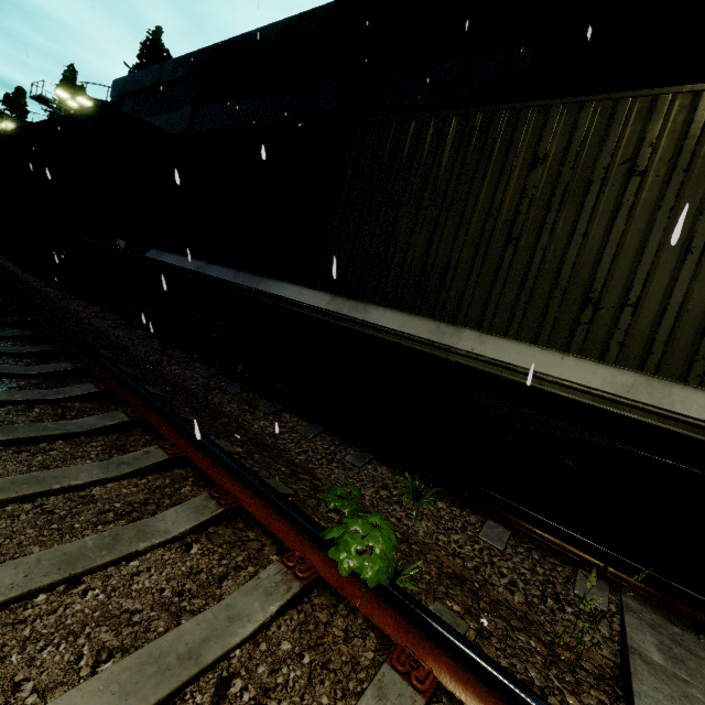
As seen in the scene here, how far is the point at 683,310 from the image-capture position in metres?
2.88

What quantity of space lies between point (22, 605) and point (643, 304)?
4.51 metres

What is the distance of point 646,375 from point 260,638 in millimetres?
3373

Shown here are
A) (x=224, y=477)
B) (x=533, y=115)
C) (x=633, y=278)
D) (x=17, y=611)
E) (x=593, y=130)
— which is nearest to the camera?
(x=17, y=611)

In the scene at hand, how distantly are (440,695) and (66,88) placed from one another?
52702 millimetres

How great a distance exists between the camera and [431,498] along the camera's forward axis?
11.4 ft

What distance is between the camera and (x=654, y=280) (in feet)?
9.86

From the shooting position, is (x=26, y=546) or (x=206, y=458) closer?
(x=26, y=546)

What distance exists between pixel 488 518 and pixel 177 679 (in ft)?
9.23

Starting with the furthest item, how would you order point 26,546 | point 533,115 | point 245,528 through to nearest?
point 533,115, point 245,528, point 26,546

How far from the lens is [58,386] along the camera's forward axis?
3816 mm

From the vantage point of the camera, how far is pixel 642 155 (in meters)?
3.07

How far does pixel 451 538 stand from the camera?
122 inches

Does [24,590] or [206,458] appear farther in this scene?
[206,458]

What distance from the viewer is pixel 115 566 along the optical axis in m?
1.88

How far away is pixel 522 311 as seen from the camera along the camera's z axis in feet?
11.6

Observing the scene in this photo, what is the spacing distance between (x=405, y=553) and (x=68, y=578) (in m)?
2.11

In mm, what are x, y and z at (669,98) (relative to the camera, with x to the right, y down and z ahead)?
(2692, -2158, 2996)

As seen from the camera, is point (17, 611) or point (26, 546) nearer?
point (17, 611)

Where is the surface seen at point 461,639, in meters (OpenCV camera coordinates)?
(0.51, 1.36, 1.67)

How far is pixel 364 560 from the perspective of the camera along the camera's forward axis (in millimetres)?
1832

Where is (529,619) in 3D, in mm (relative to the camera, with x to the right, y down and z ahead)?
(1225, 1850, 2441)

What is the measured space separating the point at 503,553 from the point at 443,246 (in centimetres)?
316
